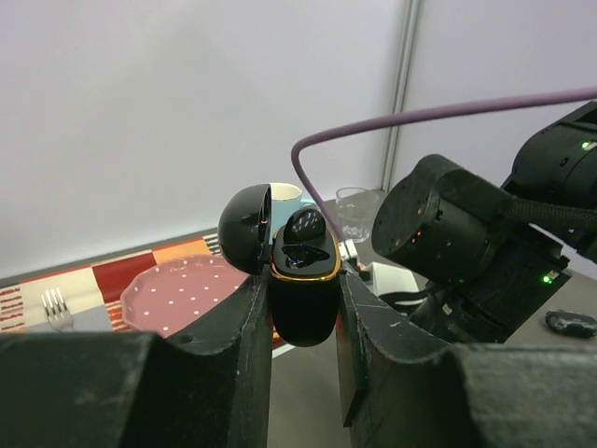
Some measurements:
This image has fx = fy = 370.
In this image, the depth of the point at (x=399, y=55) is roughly 92.0 cm.
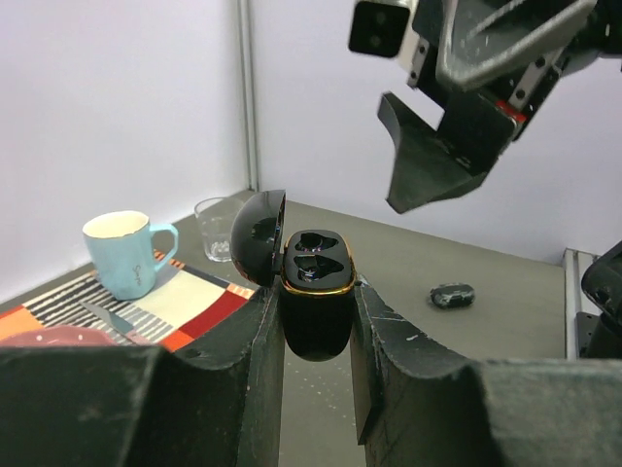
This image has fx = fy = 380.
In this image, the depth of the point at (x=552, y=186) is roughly 67.3 cm.
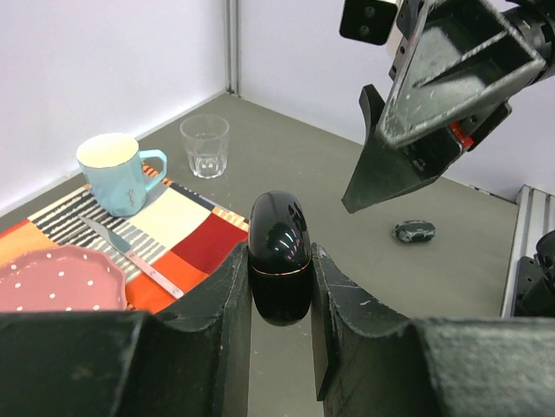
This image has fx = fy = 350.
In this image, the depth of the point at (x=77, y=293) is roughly 43.8 cm.
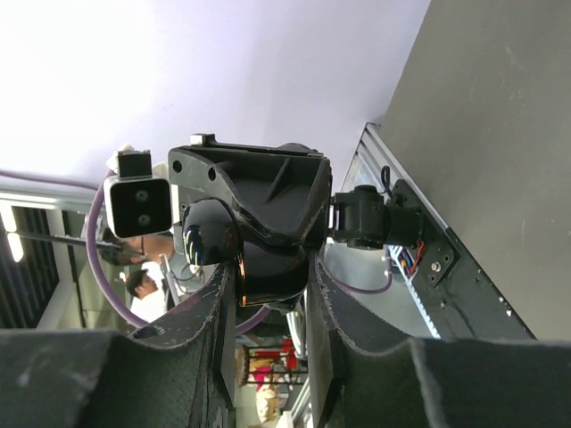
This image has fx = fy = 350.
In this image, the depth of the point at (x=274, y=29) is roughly 62.3 cm.
